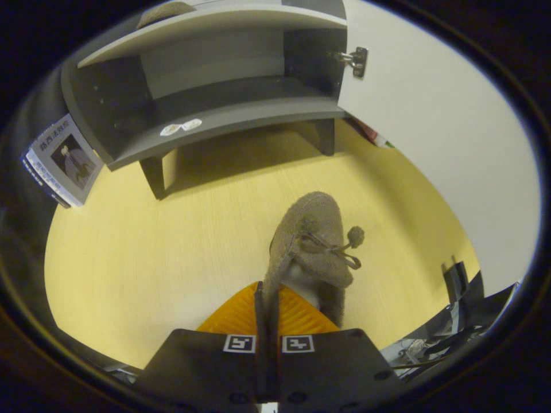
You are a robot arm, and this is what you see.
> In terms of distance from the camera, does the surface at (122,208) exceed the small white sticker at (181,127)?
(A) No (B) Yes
(B)
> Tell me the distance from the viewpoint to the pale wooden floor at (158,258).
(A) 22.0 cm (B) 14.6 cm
(A)
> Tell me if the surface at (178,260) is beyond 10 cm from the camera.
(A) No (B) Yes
(B)
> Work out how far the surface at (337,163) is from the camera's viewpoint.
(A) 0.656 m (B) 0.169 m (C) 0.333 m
(C)
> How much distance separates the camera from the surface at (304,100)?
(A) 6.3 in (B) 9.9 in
(B)
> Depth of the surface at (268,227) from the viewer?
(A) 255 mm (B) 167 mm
(A)
